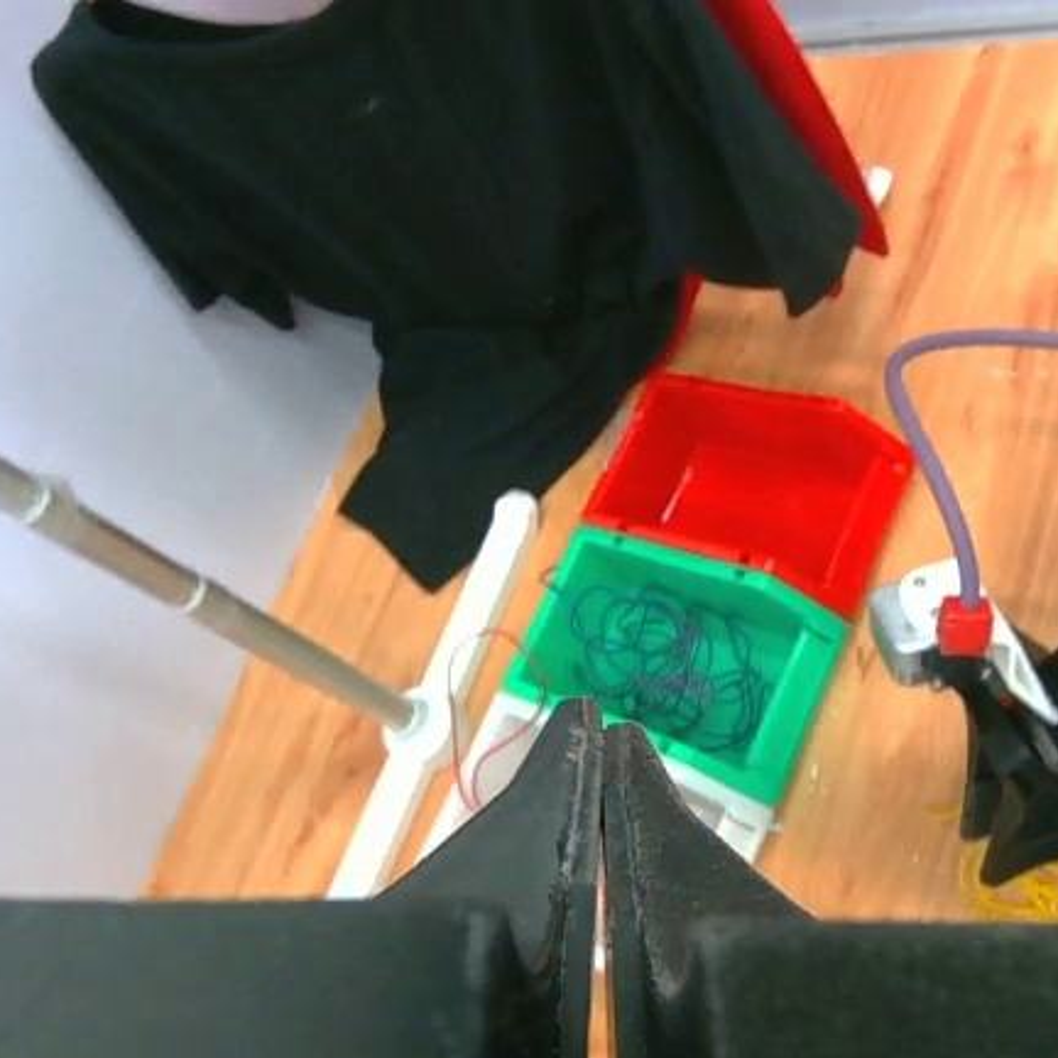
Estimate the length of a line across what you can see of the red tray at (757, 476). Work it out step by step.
Physical size ≈ 18.1 cm
Edges: (629, 431), (886, 525)
Apparent size = √((886 - 629)² + (525 - 431)²) = 274 px
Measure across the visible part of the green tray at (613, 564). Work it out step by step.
Physical size ≈ 18.4 cm
Edges: (547, 594), (813, 711)
Apparent size = √((813 - 547)² + (711 - 594)²) = 291 px
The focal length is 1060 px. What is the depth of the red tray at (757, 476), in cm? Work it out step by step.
Distance = focal length × physical size / apparent size = 1060 × 18.1 / 274 = 70.0 cm
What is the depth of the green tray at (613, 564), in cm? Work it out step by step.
Distance = focal length × physical size / apparent size = 1060 × 18.4 / 291 = 67.0 cm
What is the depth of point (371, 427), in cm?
92.6
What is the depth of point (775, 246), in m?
0.535
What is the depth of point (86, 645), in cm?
76.1
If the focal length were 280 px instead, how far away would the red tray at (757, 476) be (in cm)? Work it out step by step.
Distance = focal length × physical size / apparent size = 280 × 18.1 / 274 = 18.5 cm
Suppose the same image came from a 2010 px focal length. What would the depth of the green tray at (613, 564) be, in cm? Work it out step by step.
Distance = focal length × physical size / apparent size = 2010 × 18.4 / 291 = 127.1 cm
